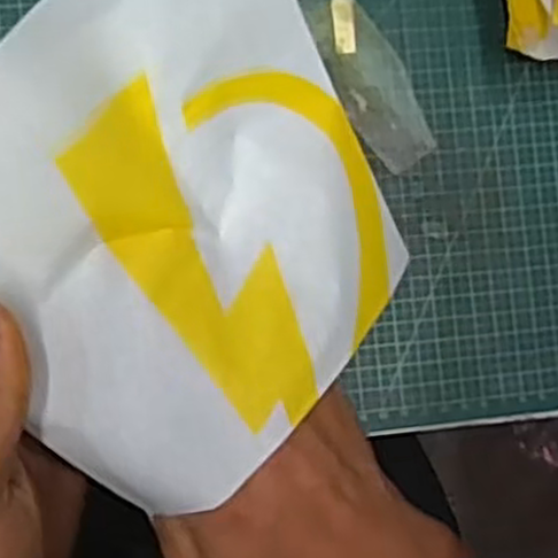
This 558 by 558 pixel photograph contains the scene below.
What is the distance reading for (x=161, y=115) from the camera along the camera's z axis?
298 mm

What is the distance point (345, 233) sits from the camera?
1.119 ft

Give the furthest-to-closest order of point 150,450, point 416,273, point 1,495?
point 416,273, point 150,450, point 1,495

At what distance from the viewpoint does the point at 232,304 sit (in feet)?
1.040

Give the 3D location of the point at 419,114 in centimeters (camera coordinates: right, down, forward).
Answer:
(6.7, -7.9, 42.6)

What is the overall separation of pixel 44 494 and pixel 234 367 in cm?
8.1

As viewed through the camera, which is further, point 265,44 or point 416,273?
point 416,273

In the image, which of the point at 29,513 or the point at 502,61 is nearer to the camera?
the point at 29,513

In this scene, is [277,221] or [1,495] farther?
[277,221]

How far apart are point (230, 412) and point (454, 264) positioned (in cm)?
16.5

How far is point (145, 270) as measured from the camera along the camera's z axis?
0.979ft

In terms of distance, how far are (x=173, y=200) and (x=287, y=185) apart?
0.047 meters

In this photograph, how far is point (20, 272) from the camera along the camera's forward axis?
283mm

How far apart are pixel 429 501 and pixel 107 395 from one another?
408 millimetres

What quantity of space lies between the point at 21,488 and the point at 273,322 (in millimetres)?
103

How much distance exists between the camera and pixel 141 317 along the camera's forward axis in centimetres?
29.8

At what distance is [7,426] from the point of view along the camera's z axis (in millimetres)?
271

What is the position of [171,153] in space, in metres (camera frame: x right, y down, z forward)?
(-0.037, -0.043, 0.303)

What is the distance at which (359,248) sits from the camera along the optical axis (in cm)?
34.6

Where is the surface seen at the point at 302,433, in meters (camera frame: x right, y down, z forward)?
(0.008, 0.056, 0.326)

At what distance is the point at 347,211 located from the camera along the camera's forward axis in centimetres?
34.2

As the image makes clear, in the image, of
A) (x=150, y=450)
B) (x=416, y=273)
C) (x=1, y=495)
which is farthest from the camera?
(x=416, y=273)

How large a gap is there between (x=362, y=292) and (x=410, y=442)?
1.074 feet
